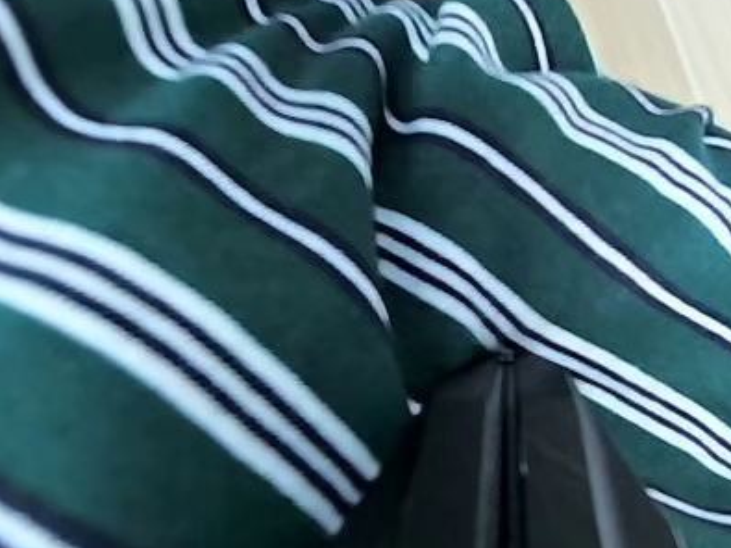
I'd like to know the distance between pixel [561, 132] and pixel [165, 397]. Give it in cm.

About 8.0 centimeters.

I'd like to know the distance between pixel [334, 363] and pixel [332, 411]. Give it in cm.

About 0.6 centimeters.

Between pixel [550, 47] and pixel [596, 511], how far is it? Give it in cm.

About 10.2 centimeters.

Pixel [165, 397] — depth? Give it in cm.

About 6.7 centimeters.

